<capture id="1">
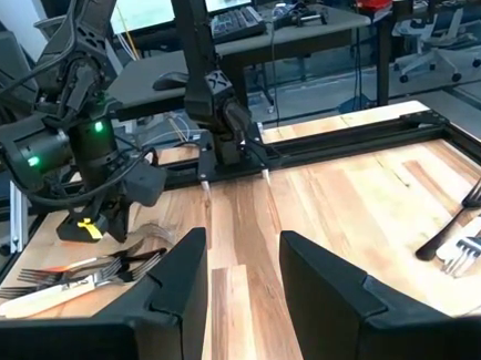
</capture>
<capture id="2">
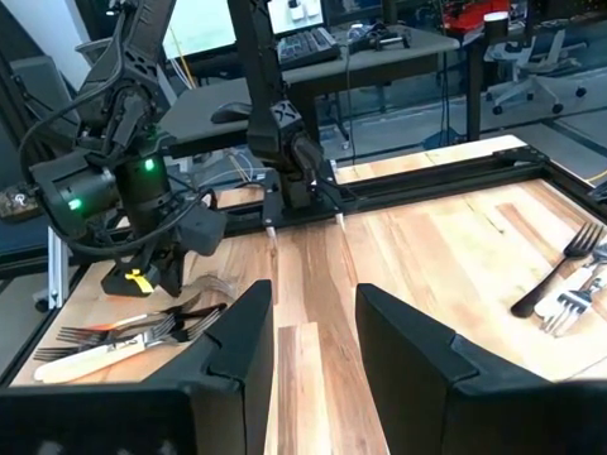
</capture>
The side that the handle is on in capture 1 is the left.
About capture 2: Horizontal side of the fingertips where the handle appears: left
